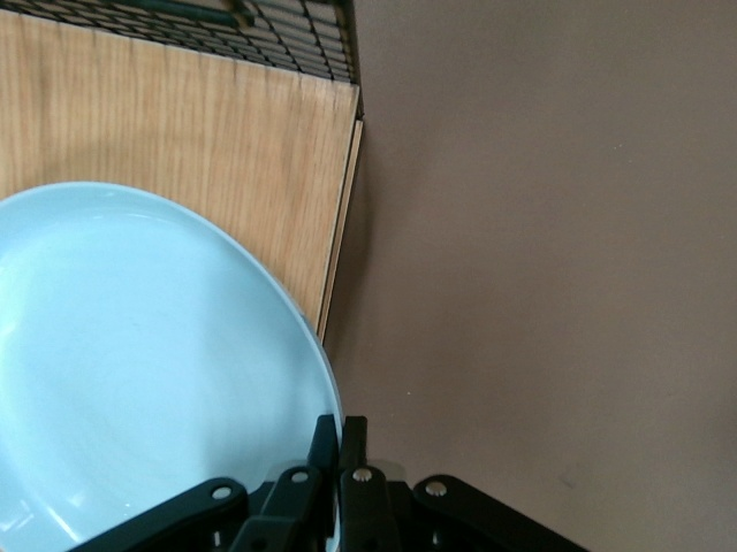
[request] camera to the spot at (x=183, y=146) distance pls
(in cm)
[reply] 16.9 cm
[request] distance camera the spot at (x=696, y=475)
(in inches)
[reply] 15.9 in
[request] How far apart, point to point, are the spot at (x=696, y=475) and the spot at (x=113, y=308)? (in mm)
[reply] 491 mm
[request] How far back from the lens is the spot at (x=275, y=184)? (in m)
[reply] 0.173 m
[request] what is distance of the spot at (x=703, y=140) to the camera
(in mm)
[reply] 326 mm
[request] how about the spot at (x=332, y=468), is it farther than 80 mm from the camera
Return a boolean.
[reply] true
